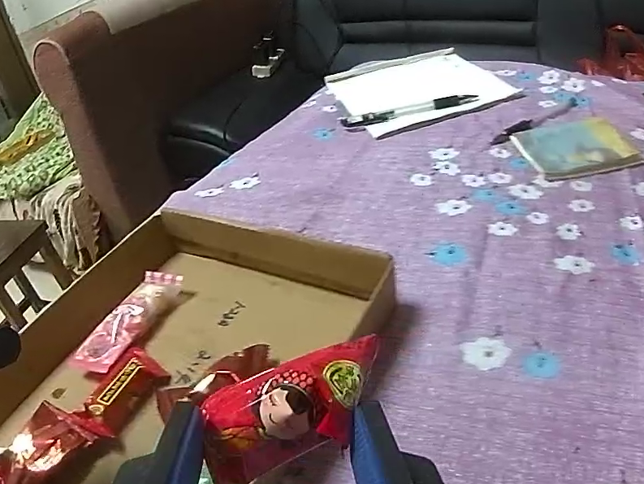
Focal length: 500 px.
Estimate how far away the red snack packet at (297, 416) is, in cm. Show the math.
Actual span ≈ 2.2 cm
Edge pixels: (277, 366), (310, 448)
Span in the image = √((310 − 277)² + (448 − 366)²) = 88 px
Depth = focal length × actual span / span in the image = 500 × 2.2 / 88 = 12.5 cm
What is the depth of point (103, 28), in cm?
114.6
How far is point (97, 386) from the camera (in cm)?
30.6
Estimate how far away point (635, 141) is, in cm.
36.0
